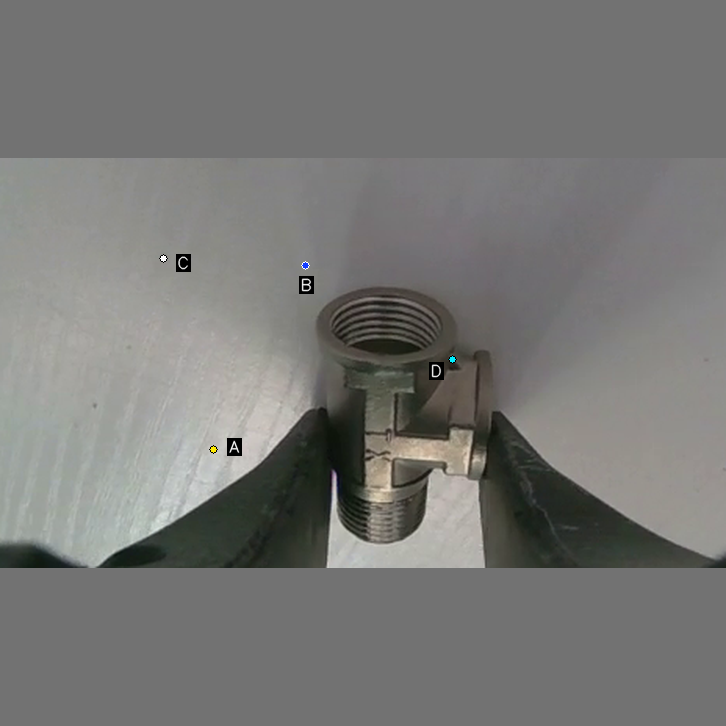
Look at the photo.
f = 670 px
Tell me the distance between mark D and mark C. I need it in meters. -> 0.059 m
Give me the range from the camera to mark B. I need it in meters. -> 0.130 m
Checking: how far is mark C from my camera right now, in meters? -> 0.131 m
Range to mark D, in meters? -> 0.133 m
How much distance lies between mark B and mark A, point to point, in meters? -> 0.052 m
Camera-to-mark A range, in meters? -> 0.156 m
